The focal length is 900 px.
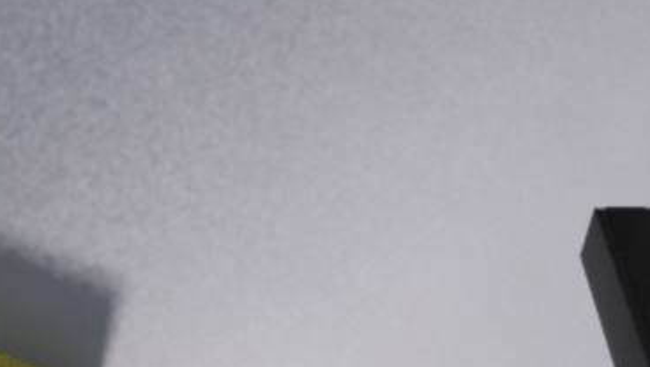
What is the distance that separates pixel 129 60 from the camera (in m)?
0.251

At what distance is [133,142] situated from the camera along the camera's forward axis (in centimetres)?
25.3

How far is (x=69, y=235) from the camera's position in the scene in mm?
257

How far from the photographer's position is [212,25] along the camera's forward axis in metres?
0.247

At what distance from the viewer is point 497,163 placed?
9.52 inches

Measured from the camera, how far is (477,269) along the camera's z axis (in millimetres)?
245

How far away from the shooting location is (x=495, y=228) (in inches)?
9.58
